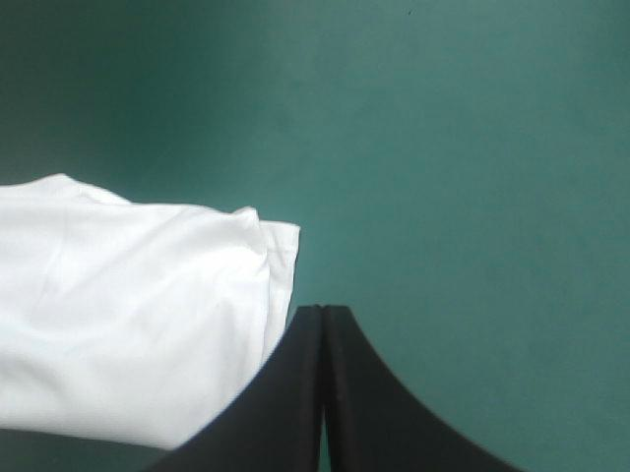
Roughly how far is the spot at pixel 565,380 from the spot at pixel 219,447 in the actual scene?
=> Approximately 0.333 meters.
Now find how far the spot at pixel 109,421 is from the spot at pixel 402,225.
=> Approximately 0.239 meters.
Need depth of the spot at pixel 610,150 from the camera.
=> Approximately 0.409 meters.
